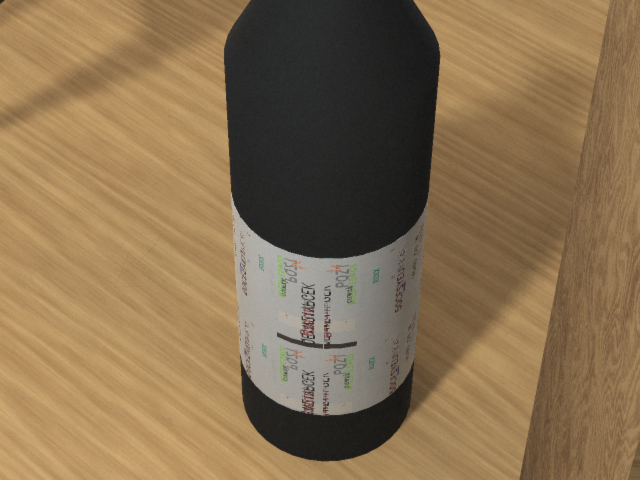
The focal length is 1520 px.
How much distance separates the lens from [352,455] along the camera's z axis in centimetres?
76.3

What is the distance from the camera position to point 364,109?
58.9 centimetres

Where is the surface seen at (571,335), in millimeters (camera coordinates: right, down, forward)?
(87, 33, 527)

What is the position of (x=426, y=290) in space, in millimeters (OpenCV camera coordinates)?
(59, 28, 838)

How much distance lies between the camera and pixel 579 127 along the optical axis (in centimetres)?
92.4

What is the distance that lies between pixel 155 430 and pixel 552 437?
0.272 m

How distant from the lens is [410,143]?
2.018 ft

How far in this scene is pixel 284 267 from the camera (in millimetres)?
659

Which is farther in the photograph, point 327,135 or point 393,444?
point 393,444

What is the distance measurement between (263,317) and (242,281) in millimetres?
19

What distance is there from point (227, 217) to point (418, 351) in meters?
0.143

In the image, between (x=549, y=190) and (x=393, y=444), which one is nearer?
(x=393, y=444)

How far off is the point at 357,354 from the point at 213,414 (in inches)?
4.51

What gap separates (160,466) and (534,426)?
0.210 metres

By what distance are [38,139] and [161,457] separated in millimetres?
243

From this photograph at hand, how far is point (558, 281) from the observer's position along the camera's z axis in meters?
0.589

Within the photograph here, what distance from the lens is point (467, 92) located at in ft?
3.098

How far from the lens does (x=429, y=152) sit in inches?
25.28

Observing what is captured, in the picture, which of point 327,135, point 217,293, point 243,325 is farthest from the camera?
point 217,293

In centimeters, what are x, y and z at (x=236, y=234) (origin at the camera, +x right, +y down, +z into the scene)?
(-3.7, -0.2, 68.1)

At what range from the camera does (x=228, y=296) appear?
0.834 metres

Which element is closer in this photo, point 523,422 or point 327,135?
point 327,135

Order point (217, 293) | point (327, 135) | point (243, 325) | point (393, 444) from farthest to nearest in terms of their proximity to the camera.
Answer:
point (217, 293) → point (393, 444) → point (243, 325) → point (327, 135)
